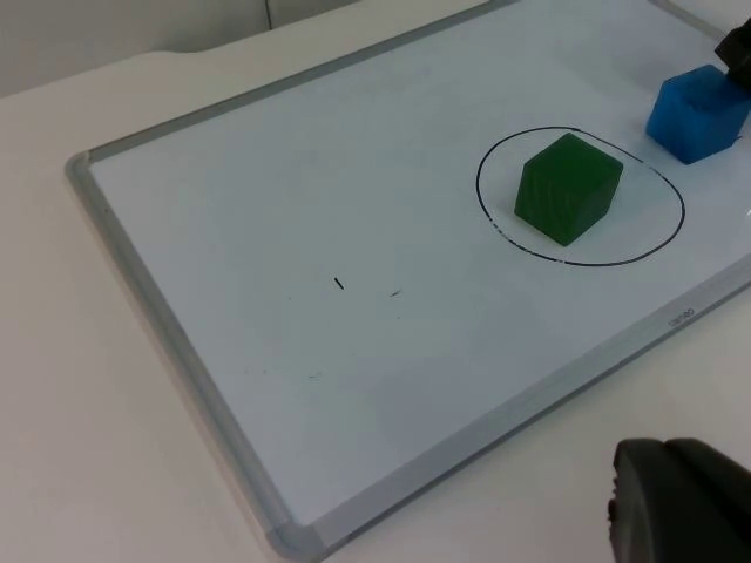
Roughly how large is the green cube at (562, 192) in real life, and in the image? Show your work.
Physical size ≈ 6.8 cm
Endpoints: (540, 231), (590, 145)
Apparent size = sqrt((590 - 540)^2 + (231 - 145)^2) = 99 px
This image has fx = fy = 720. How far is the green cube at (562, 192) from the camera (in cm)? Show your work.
Distance from the camera = focal length * physical size / apparent size = 720 * 6.8 / 99 = 49.5 cm
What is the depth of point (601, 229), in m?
0.53
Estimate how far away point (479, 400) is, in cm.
43.6
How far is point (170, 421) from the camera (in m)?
0.43
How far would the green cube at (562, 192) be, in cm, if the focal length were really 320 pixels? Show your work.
Distance from the camera = focal length * physical size / apparent size = 320 * 6.8 / 99 = 22.0 cm
